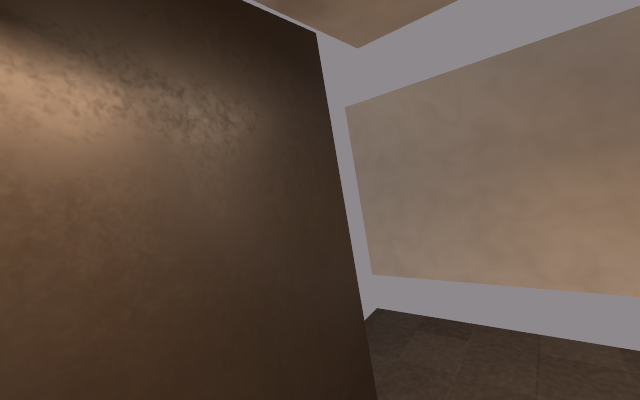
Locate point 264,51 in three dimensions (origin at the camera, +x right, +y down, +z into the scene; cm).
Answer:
(-28.2, -75.5, 148.5)

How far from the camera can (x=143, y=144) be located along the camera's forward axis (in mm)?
1006

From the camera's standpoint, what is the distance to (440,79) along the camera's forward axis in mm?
3640

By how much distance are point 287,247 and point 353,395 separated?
109.5cm

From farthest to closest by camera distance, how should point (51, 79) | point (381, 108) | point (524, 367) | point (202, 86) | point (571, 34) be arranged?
1. point (381, 108)
2. point (571, 34)
3. point (524, 367)
4. point (202, 86)
5. point (51, 79)

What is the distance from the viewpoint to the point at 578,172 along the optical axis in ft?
9.833

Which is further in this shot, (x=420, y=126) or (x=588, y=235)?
(x=420, y=126)

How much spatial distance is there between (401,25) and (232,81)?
150.9 cm

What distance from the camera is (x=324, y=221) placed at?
5.724 ft

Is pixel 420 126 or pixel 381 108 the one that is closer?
pixel 420 126

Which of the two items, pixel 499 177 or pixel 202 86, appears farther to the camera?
pixel 499 177

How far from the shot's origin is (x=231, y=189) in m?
1.264

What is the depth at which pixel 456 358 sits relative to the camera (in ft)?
8.088

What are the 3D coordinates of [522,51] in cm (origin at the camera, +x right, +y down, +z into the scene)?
(215.6, -158.1, 310.8)

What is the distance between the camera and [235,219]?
4.154ft

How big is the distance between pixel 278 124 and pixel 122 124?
720mm

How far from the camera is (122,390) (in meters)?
0.899

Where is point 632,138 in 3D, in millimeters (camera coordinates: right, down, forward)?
(2918, -574, 2726)

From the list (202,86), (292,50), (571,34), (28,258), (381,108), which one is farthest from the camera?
(381,108)

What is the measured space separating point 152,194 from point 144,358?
21.26 inches

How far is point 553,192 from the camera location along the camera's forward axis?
10.327ft

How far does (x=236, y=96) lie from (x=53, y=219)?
819 millimetres

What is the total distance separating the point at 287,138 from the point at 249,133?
9.85 inches
